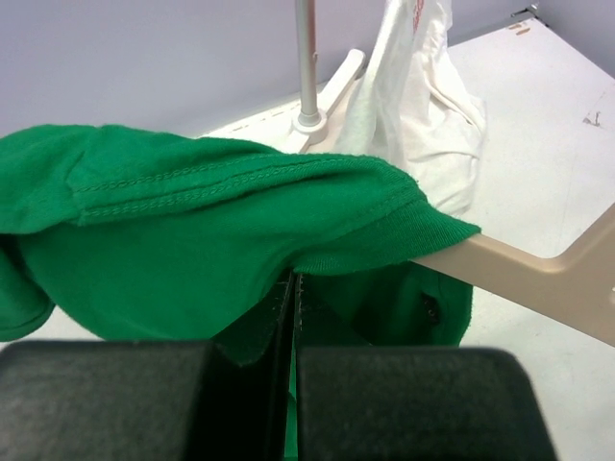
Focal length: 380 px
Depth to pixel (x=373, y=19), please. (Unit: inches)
24.5in
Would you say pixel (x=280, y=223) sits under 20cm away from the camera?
yes
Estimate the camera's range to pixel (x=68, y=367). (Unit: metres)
0.032m
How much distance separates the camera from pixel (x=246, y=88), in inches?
24.7in
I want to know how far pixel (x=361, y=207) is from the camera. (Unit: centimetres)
10.6cm
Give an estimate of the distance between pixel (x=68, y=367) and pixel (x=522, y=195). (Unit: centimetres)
58.5cm
